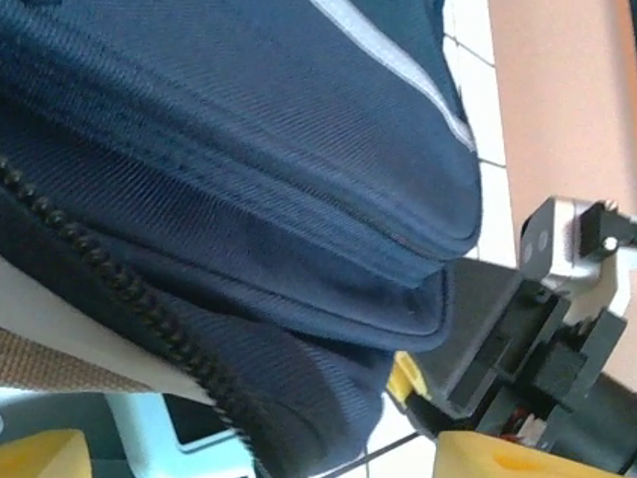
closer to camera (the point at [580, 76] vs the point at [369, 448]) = The point at [369, 448].
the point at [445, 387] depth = 23 centimeters.
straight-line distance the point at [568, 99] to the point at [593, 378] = 49 centimeters.
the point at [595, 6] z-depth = 64 centimeters.
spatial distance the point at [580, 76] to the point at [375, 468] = 48 centimeters.
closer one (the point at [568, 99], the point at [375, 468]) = The point at [375, 468].
